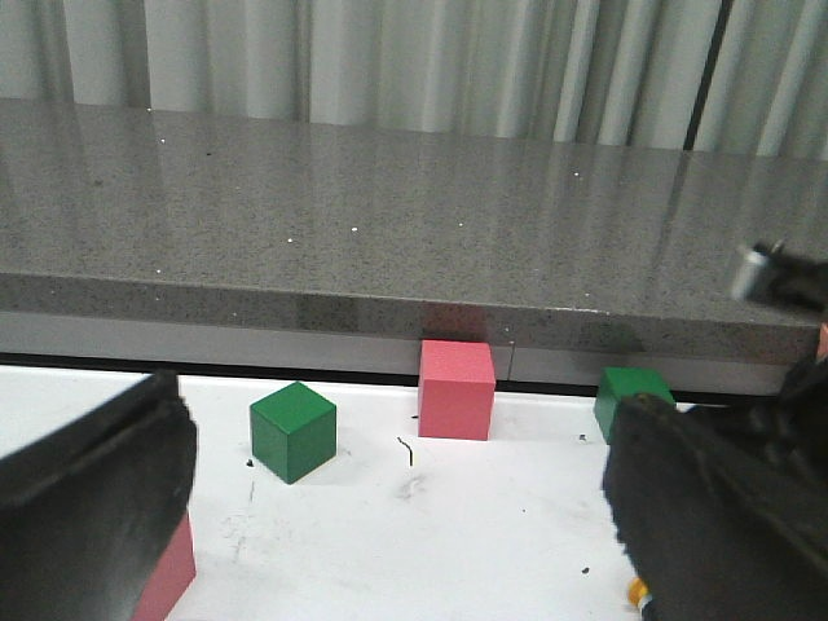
how wide is the pink cube at (456, 369), more than 10cm?
a: No b: Yes
Answer: a
Looking at the green cube at (291, 421), how wide is it?
a: 7.4cm b: 11.4cm c: 17.5cm
Answer: a
